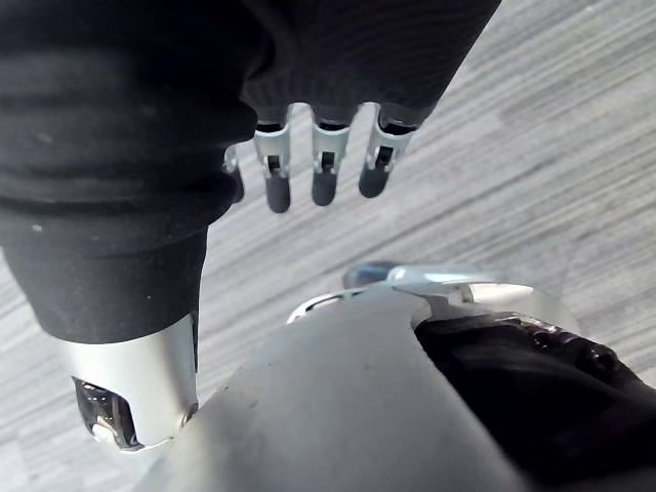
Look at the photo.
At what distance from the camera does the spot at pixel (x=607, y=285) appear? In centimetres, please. 47.8
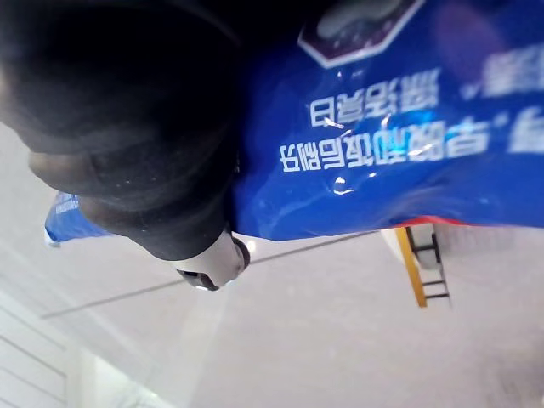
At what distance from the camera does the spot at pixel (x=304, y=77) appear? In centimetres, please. 6.1
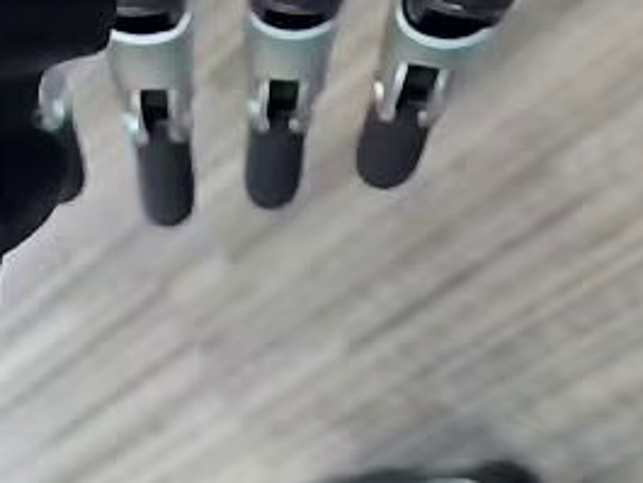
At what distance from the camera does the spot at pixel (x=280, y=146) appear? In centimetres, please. 23.0
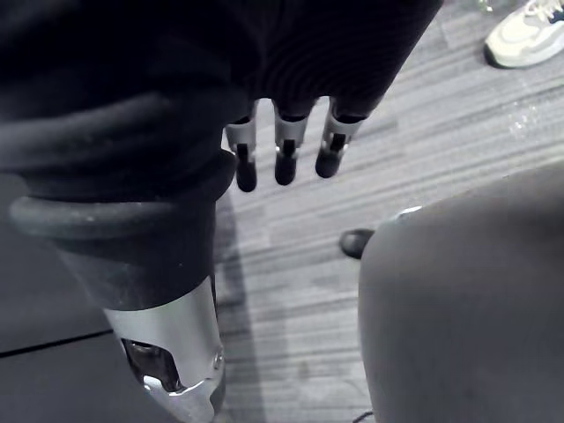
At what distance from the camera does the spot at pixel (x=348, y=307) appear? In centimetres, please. 59.4
